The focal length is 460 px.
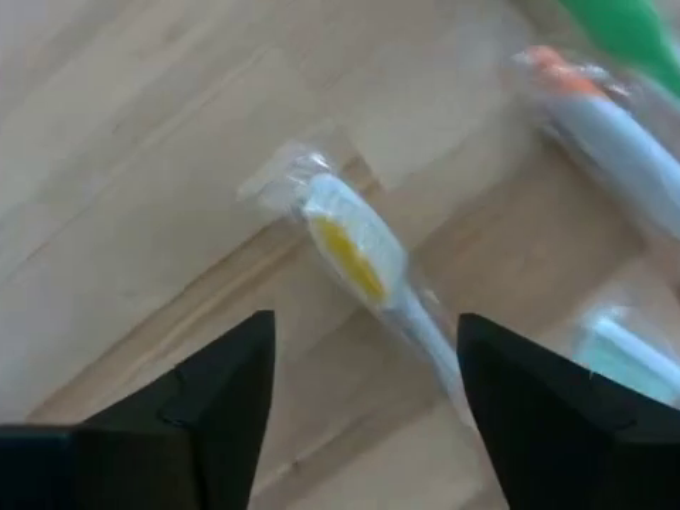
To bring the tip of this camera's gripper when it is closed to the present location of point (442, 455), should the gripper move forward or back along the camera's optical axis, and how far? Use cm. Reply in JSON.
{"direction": "forward", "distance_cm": 1.8}

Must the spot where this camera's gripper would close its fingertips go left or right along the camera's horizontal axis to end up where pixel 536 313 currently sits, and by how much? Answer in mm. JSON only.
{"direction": "right", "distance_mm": 45}

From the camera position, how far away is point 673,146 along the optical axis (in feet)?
0.379

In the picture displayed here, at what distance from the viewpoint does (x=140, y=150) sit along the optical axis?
0.334 ft

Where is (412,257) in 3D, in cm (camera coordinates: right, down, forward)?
(1.8, 0.1, 11.5)

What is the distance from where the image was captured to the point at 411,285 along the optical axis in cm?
11.6

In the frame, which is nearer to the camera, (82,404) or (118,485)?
(118,485)

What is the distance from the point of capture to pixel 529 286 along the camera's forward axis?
0.394ft

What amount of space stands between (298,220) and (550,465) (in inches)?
2.76

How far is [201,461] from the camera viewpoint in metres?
0.061

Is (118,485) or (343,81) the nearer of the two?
(118,485)

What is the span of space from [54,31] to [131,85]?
18 millimetres

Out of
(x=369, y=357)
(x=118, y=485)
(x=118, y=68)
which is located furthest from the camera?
(x=369, y=357)

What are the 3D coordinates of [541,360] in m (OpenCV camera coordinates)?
(0.035, 0.018, 0.081)

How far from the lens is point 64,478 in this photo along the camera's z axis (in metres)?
0.034

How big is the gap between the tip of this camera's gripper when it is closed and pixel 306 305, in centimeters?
1.7

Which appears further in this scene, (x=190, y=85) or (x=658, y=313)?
(x=658, y=313)

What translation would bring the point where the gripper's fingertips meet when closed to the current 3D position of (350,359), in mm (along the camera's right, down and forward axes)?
(-3, 7, 9)

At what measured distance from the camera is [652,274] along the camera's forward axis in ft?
0.404

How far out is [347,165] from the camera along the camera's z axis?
108mm

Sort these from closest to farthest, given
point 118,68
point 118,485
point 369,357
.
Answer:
point 118,485, point 118,68, point 369,357

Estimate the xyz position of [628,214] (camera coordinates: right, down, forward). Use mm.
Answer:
(73, -10, 118)

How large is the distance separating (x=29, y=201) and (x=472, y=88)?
0.344 feet

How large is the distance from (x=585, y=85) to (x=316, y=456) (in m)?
0.115

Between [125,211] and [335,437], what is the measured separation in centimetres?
7.9

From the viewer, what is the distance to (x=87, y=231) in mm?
104
